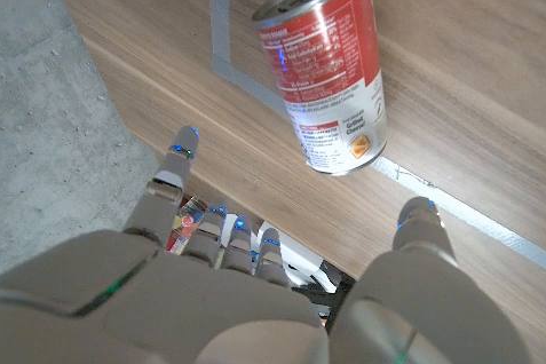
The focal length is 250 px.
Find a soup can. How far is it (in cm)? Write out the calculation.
Position in the image: (323, 82)
Opposite edges: (280, 90), (381, 78)
Span in pixels = √((381 - 280)² + (90 - 78)²) = 102 px
Actual span ≈ 6.2 cm
Distance = focal length × actual span / span in pixels = 250 × 6.2 / 102 = 15.2 cm
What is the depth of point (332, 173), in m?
0.187
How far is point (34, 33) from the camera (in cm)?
29.8
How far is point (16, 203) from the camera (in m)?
0.377
